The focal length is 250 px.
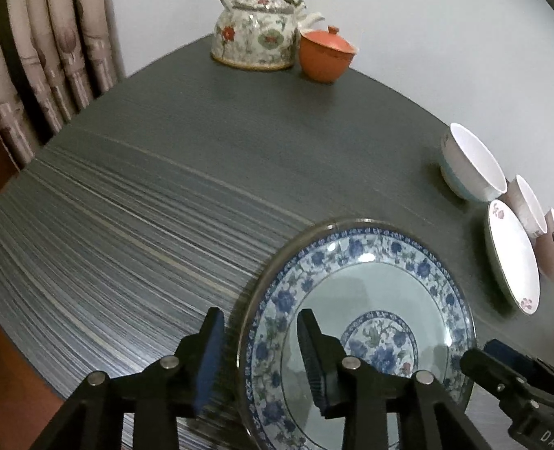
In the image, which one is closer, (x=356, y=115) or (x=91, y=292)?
(x=91, y=292)

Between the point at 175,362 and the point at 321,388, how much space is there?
0.049 m

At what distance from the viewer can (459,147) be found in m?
0.222

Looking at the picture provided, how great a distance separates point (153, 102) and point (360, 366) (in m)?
0.296

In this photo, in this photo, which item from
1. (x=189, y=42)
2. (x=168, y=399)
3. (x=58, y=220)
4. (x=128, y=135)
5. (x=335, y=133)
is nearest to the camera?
(x=168, y=399)

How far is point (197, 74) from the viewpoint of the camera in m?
0.276

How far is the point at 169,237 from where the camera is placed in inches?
6.28

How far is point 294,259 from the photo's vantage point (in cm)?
14.7

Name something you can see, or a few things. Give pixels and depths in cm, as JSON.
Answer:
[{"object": "orange lidded cup", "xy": [326, 58], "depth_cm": 27.8}]

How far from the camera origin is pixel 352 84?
0.348m

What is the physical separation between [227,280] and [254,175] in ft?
0.295

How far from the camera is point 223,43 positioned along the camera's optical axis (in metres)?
0.278

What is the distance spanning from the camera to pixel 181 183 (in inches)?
7.22

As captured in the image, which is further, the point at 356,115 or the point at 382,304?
the point at 356,115

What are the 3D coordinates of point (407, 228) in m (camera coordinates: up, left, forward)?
(-0.002, -0.122, 0.211)

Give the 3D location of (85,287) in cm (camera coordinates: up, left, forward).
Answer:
(-4.0, 12.8, 12.8)

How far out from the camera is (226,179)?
193mm

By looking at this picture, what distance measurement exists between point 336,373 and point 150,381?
6.1cm
